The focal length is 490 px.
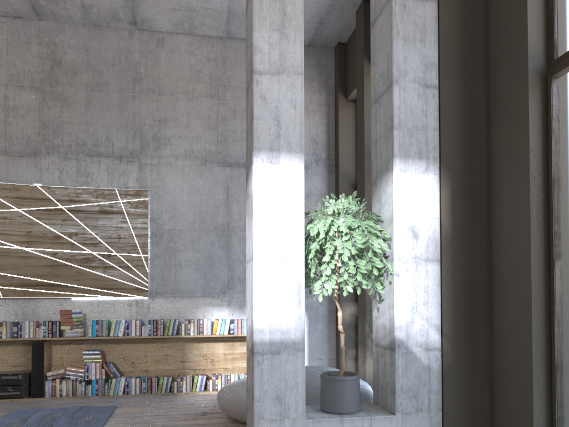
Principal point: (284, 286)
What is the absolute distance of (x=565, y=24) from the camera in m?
3.53

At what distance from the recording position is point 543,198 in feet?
11.9

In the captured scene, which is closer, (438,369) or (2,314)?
(438,369)

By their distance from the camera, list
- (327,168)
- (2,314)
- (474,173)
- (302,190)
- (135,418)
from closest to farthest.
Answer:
(302,190) → (474,173) → (135,418) → (2,314) → (327,168)

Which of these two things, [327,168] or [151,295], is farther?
[327,168]

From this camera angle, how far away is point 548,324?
3.61 meters

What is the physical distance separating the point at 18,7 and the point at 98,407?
529 cm

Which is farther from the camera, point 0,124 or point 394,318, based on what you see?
point 0,124

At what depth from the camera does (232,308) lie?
279 inches

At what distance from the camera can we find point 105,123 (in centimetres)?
681

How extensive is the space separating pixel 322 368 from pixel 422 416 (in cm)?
118

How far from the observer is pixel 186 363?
6.93 m

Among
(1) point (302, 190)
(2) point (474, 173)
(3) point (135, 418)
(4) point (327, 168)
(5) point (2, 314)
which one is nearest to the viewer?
(1) point (302, 190)

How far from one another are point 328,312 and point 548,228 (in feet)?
13.2

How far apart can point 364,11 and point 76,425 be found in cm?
599

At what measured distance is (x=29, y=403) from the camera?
19.9ft

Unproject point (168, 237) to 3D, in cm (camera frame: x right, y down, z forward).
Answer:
(-166, -70, 694)

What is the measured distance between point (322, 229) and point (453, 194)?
119cm

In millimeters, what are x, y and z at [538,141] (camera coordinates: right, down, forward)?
(1892, -1082, 3626)

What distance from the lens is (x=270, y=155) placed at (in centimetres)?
377

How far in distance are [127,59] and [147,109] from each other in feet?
2.45

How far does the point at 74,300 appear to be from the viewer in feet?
21.9

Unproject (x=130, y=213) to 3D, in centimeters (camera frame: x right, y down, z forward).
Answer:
(-216, -103, 682)
